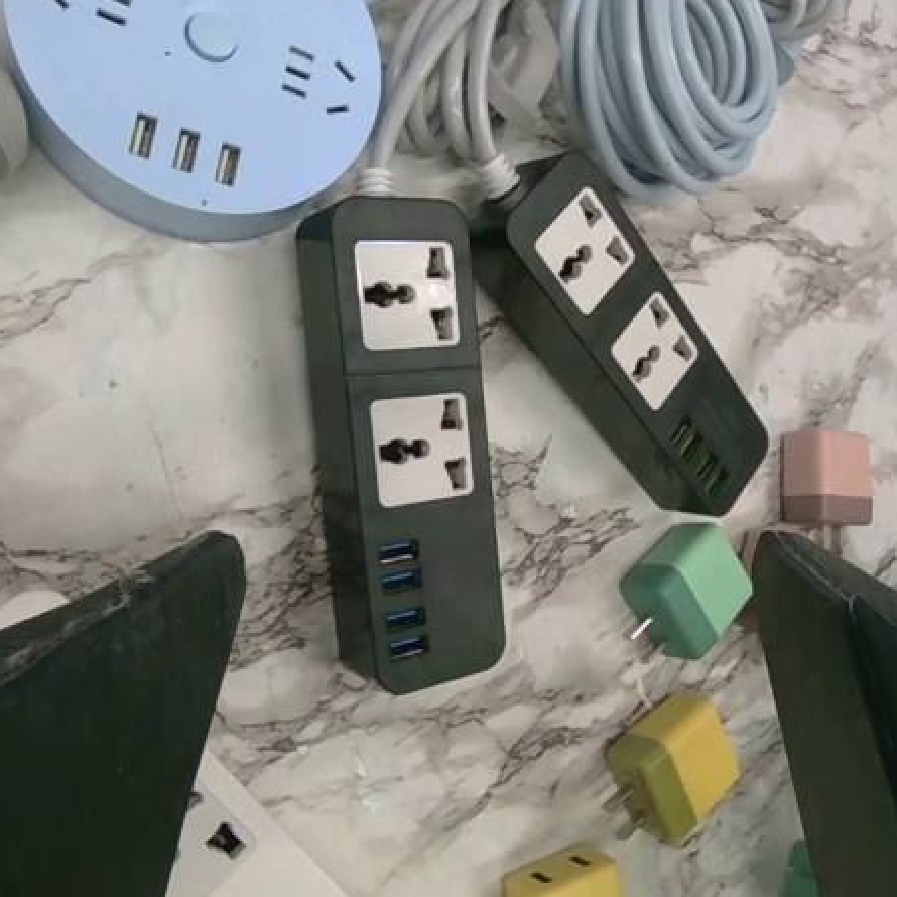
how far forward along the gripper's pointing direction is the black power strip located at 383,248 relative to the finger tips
14.2 centimeters

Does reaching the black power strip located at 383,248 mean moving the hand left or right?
Left

